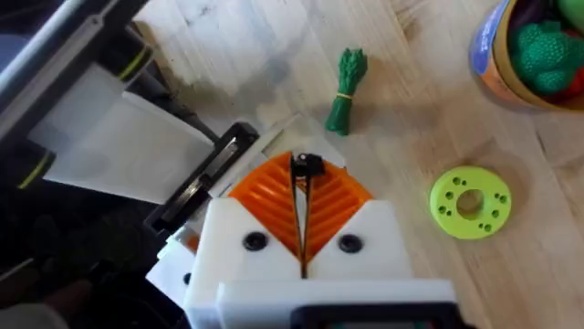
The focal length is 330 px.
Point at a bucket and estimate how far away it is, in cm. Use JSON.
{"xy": [489, 56], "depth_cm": 34.2}
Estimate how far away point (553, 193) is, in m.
0.418
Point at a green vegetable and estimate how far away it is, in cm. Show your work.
Location: (347, 78)
Edge pixels: (337, 133), (356, 49)
Size in the image = √((356 − 337)² + (133 − 49)²) = 86 px
Physical size ≈ 10.2 cm
Distance = focal length × physical size ÷ size in the image = 330 × 10.2 ÷ 86 = 39.1 cm
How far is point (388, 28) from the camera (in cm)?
41.6
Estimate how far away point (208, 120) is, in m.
0.447
